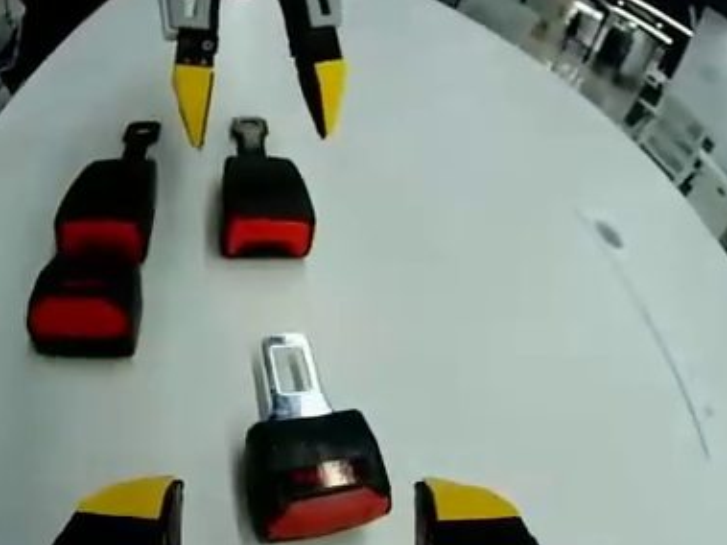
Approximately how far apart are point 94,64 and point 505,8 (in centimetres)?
159.0

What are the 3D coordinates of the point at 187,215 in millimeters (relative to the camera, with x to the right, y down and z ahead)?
(-106, -36, 230)

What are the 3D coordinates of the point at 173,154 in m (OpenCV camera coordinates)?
(-0.136, -0.089, 0.267)

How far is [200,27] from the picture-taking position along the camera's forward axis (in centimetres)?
17.9

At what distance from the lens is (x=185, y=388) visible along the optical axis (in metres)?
0.163

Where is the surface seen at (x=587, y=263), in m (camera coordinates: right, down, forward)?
(0.214, -0.010, 0.343)

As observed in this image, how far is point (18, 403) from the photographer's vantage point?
0.412 ft

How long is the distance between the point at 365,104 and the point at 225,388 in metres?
0.339

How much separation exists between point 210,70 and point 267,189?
0.076 meters

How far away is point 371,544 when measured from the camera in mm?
144

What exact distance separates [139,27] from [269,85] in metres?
0.283

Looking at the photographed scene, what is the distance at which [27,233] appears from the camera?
0.603 feet

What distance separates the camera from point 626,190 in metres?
0.543

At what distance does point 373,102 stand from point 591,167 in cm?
36.0

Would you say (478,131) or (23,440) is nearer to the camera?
(23,440)

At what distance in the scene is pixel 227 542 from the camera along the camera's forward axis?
0.127 m

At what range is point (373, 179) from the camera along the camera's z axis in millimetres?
313

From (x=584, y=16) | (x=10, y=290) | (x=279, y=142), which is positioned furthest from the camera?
(x=584, y=16)

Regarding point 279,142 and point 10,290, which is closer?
point 10,290

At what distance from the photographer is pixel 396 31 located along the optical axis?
2.335ft

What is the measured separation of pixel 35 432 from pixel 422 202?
293mm

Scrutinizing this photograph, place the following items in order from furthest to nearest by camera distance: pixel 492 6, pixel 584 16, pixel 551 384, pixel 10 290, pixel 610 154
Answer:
pixel 584 16 → pixel 492 6 → pixel 610 154 → pixel 551 384 → pixel 10 290

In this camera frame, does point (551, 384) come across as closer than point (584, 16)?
Yes
